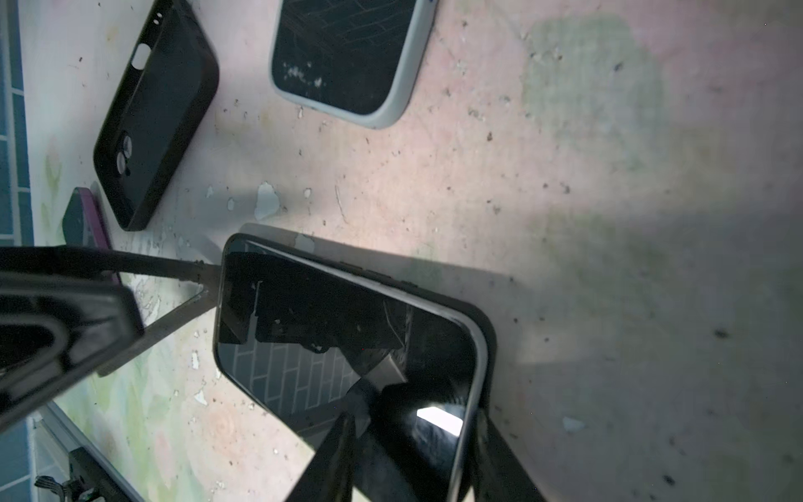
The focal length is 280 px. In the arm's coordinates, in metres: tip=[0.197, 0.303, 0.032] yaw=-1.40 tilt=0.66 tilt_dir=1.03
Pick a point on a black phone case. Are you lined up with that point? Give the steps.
Black phone case: at (163, 98)
Going straight down, the gripper lands at: (413, 414)
Error right in the image ≈ -0.189 m
Error up in the image ≈ 0.147 m
Image right, in the arm's axes = (cos(yaw), sin(yaw)) = (cos(-1.40), sin(-1.40)) = (0.170, -0.985)
Image up, in the arm's axes = (-sin(yaw), cos(yaw)) = (0.985, 0.170)
Move = error right × image right + error up × image up = -0.189 × (0.170, -0.985) + 0.147 × (0.985, 0.170) = (0.113, 0.211) m
Target = tip + move = (0.197, 0.303) + (0.113, 0.211) = (0.310, 0.514) m
Length of the move = √(0.113² + 0.211²) = 0.239 m
Lined up (within 0.02 m)? 0.239 ≥ 0.02, so no
